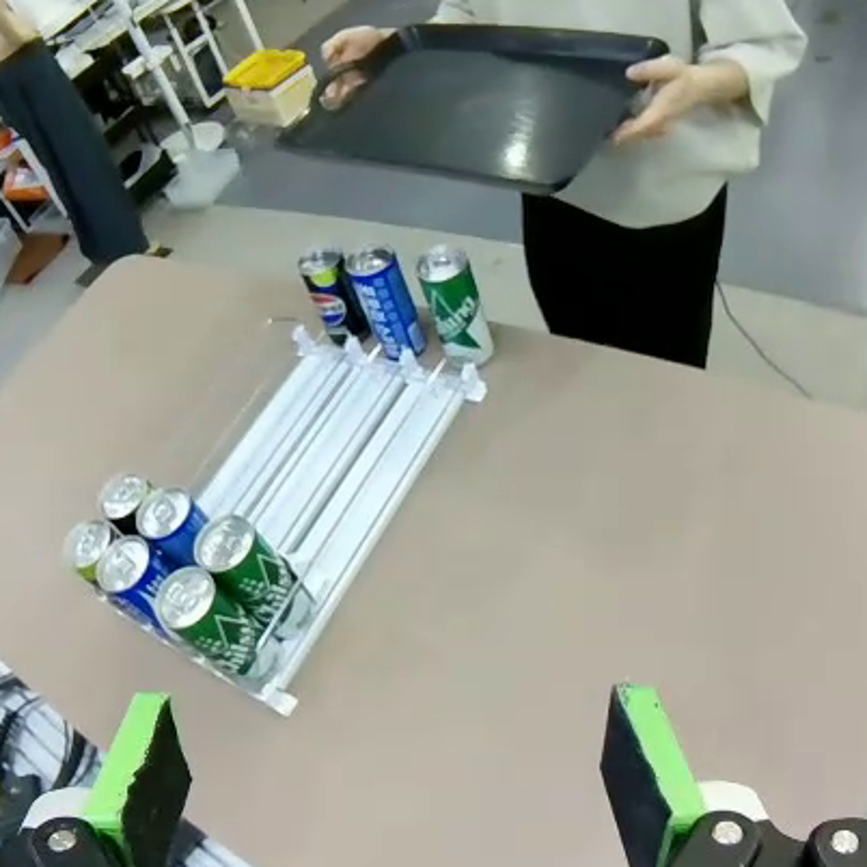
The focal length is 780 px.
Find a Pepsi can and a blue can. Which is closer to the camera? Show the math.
Pepsi can: at (322, 264), depth ≈ 80.7 cm
Blue can: at (169, 518), depth ≈ 61.8 cm
Compare the depths: 61.8 < 80.7
Closer to the camera: blue can
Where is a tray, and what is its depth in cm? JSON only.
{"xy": [501, 106], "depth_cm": 77.2}
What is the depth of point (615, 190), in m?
0.933
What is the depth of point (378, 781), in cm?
58.9
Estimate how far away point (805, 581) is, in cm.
58.3
